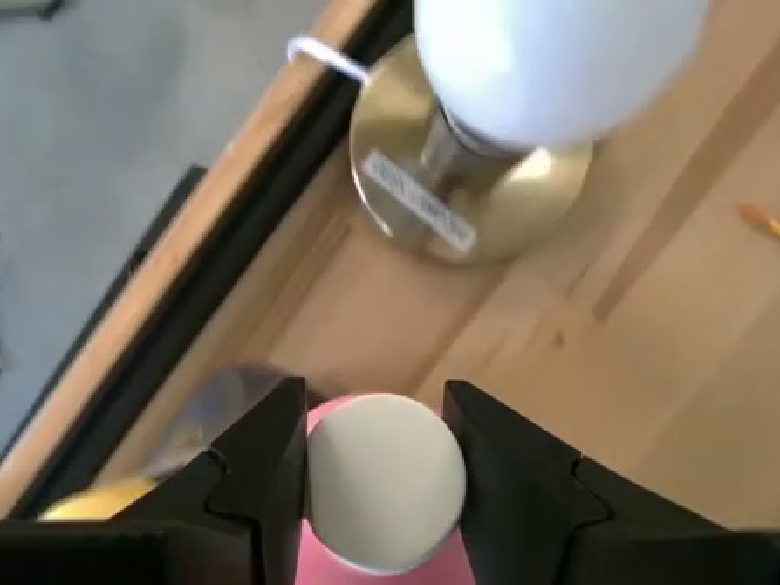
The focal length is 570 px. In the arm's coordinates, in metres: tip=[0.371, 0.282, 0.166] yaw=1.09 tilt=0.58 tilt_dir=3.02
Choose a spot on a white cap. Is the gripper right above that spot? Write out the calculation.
White cap: at (374, 481)
Where the gripper would land: (378, 417)
Error right in the image: about 0.002 m
Error up in the image: about -0.010 m
Image right, in the arm's axes = (cos(yaw), sin(yaw)) = (cos(1.09), sin(1.09)) = (0.462, 0.887)
Image up, in the arm's axes = (-sin(yaw), cos(yaw)) = (-0.887, 0.462)
Move = error right * image right + error up * image up = 0.002 * (0.462, 0.887) + (-0.010) * (-0.887, 0.462) = (0.010, -0.003) m
Goal = tip + move = (0.371, 0.282) + (0.010, -0.003) = (0.381, 0.279) m
Distance to move = sqrt(0.010^2 + (-0.003)^2) = 0.010 m
Lined up (within 0.02 m)? 0.010 < 0.02, so yes
